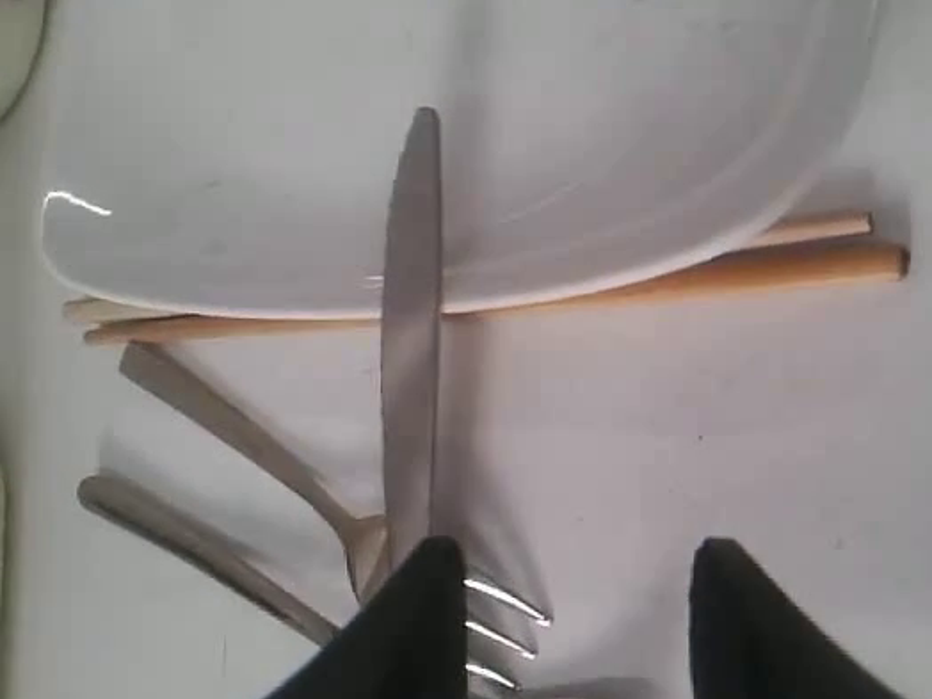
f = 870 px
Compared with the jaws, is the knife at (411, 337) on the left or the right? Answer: left
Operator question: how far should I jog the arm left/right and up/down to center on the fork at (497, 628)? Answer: left: 1.7 cm and down: 5.1 cm
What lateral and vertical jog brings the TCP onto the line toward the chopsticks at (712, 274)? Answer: right: 2.8 cm and up: 2.7 cm
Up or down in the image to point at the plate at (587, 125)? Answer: up
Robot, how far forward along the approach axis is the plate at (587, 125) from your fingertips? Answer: 10.1 cm
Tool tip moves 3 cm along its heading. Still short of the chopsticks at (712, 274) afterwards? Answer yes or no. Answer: yes
